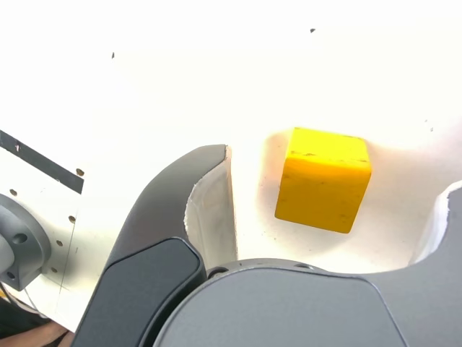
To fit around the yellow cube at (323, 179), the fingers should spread 0.041 m.
